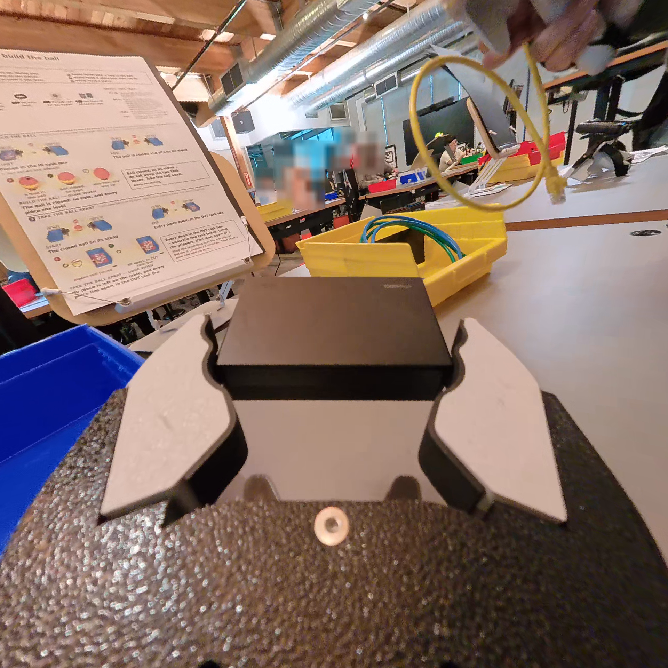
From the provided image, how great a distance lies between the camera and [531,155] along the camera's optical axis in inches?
48.58

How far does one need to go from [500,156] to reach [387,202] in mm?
2559

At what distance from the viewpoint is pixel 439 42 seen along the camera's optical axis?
4889 millimetres

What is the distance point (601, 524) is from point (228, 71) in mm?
6511

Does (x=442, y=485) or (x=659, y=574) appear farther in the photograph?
(x=442, y=485)

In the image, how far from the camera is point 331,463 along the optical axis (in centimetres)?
21.1

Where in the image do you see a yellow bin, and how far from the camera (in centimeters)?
(408, 249), 33.2 centimeters

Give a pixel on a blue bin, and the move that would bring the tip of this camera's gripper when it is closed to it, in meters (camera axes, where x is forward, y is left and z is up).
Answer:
(39, 394), offset (0.179, 0.338, -0.080)

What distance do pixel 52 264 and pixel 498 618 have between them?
1.765ft

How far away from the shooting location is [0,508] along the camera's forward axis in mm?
247

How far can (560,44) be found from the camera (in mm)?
222

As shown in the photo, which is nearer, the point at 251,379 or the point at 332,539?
the point at 332,539

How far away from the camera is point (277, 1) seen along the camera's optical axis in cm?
411.0

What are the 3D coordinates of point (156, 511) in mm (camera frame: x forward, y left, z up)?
(55, 35, -35)

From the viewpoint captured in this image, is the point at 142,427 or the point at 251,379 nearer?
the point at 142,427

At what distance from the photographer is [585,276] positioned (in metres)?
0.377

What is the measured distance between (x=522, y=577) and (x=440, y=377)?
61 millimetres

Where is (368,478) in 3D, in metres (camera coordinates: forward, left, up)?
(0.195, -0.024, -0.100)

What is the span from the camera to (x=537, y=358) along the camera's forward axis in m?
0.260

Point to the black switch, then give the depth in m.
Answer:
(332, 321), 0.110 m
